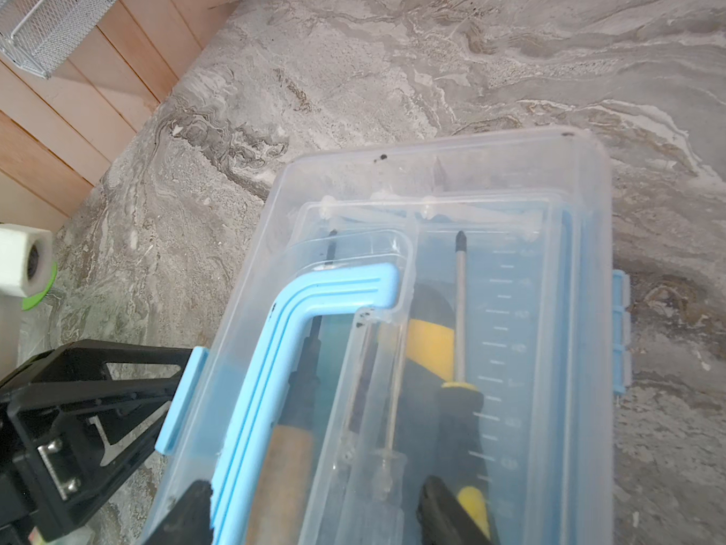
Prompt: How far apart are the fingertips and the blue latch located at column 183, row 403?
Response: roughly 4.3 inches

Prompt: How far apart are the fingertips and the handle located at column 269, row 396?
Response: roughly 2.1 inches

